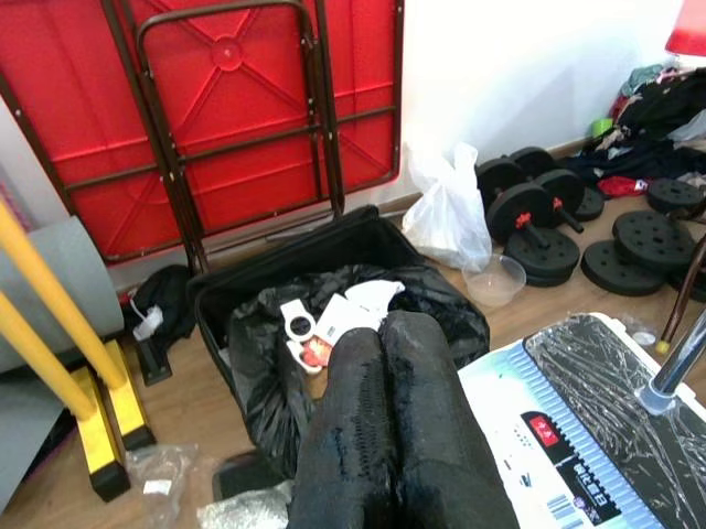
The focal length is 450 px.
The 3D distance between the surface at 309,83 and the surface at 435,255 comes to 0.6 m.
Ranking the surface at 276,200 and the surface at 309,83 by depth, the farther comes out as the surface at 276,200.
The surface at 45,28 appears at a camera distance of 0.8 m.
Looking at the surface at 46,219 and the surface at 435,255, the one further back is the surface at 435,255.
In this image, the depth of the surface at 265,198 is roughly 1.2 m.
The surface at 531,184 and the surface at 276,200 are 0.7 m apart.
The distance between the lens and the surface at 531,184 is 1.3 m.
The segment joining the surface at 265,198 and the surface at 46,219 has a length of 0.5 m.
